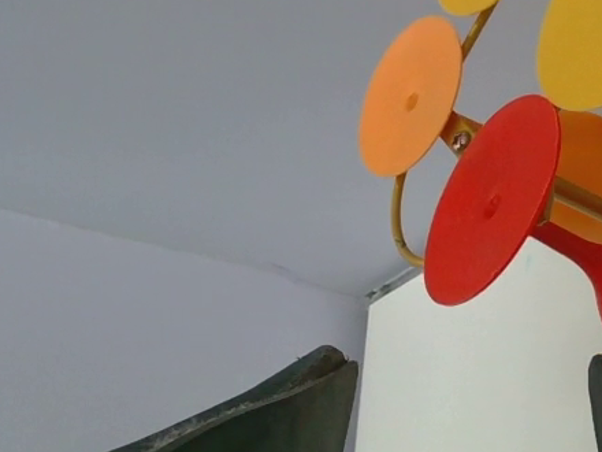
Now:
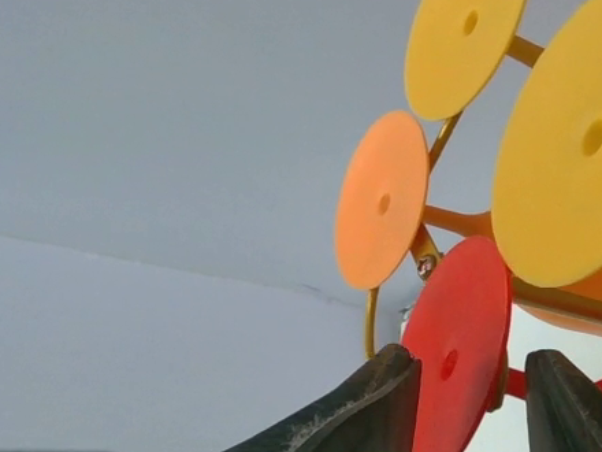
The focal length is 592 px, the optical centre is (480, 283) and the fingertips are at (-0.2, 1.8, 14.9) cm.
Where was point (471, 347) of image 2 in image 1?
[514, 191]
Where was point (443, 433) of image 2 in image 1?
[478, 264]
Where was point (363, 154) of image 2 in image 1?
[390, 58]
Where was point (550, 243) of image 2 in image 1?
[596, 76]
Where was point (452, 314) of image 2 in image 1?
[494, 168]
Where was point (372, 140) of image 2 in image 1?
[401, 45]
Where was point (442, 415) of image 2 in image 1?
[480, 249]
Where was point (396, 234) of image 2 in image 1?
[424, 126]
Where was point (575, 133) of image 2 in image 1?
out of view
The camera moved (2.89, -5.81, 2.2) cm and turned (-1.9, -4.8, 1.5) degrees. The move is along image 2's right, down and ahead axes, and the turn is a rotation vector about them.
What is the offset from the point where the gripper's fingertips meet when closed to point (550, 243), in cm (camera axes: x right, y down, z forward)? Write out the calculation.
Same point in image 1: (596, 76)
Lens distortion: small
With the camera's turn undone = (596, 76) rotated by (1.9, 4.8, -1.5) degrees = (644, 46)
Disparity in y = 46 - 243 = -197 px
Pixels from centre = 46 - 283 = -237 px
Depth = (focal length * move down - pixels from centre * move ahead) / disparity = (592 * (-5.81) - (-237) * 2.2) / (-197) = (-3439.52 - (-521.4)) / (-197) = -2918.12 / (-197) = 14.8 cm
Right of the camera = (x - centre x) * depth / focal length = (550 - 480) * 14.8 / 592 = 1.8 cm
Down from the camera = (y - centre y) * depth / focal length = (243 - 283) * 14.8 / 592 = -1.0 cm
Offset = (right, down, depth) - fingertips = (1.8, -1.0, 14.8) - (-0.2, 1.8, 14.9) = (2.0, -2.8, -0.1) cm
Between the fingers? no
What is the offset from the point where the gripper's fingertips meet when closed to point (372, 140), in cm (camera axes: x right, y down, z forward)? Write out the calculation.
Same point in image 1: (401, 45)
Lens distortion: small
With the camera's turn undone = (401, 45) rotated by (1.9, 4.8, -1.5) degrees = (444, 25)
Disparity in y = 25 - 140 = -115 px
Pixels from centre = 25 - 283 = -258 px
Depth = (focal length * move down - pixels from centre * move ahead) / disparity = (592 * (-5.81) - (-258) * 2.2) / (-115) = (-3439.52 - (-567.6)) / (-115) = -2871.92 / (-115) = 25.0 cm
Right of the camera = (x - centre x) * depth / focal length = (372 - 480) * 25.0 / 592 = -4.6 cm
Down from the camera = (y - centre y) * depth / focal length = (140 - 283) * 25.0 / 592 = -6.0 cm
Offset = (right, down, depth) - fingertips = (-4.6, -6.0, 25.0) - (-0.2, 1.8, 14.9) = (-4.4, -7.8, 10.1) cm
Between the fingers? no
